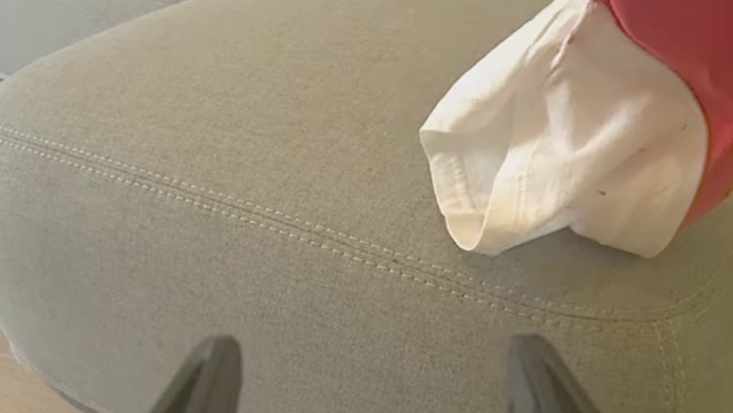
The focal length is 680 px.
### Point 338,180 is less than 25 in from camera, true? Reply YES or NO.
YES

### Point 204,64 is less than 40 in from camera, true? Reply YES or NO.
YES

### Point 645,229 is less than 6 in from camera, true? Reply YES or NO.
NO

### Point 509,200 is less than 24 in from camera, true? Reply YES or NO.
YES

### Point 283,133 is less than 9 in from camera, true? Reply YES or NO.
NO

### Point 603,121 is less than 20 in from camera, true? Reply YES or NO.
YES

